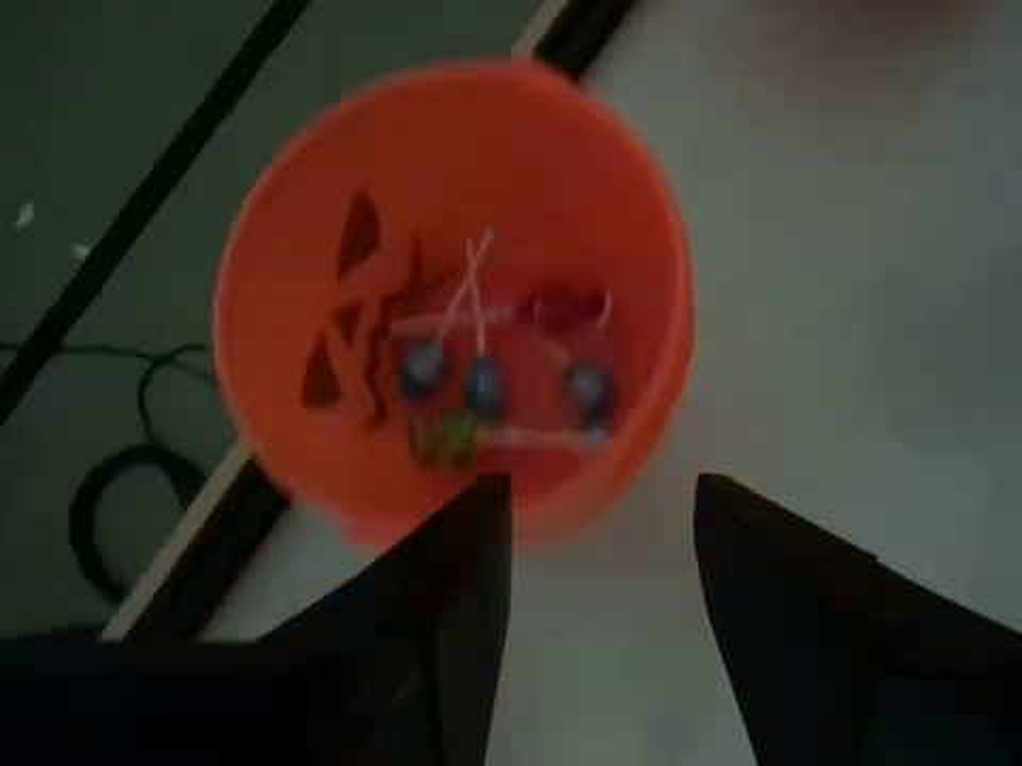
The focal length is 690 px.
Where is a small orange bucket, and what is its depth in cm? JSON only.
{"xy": [450, 277], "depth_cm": 30.6}
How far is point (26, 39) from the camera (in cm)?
154.5
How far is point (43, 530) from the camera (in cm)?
129.8
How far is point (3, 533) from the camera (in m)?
1.310
